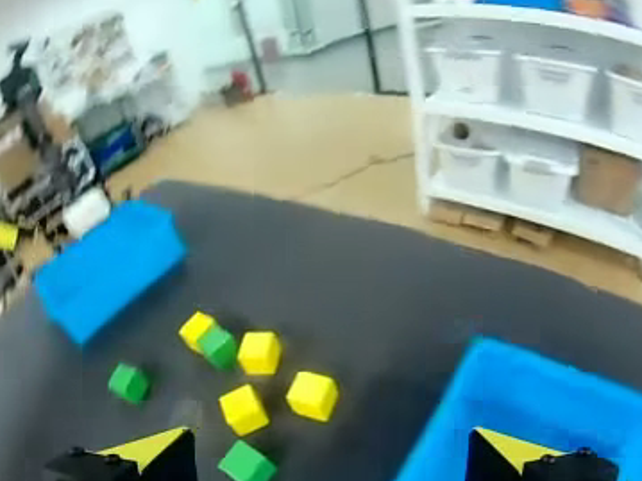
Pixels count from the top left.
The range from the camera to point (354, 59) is 3.27m.
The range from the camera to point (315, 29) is 3.27m.
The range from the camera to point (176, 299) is 0.48m.
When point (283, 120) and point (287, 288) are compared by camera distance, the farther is point (283, 120).
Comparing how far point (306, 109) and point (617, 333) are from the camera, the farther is point (306, 109).
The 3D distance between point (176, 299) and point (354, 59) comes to 3.35m.
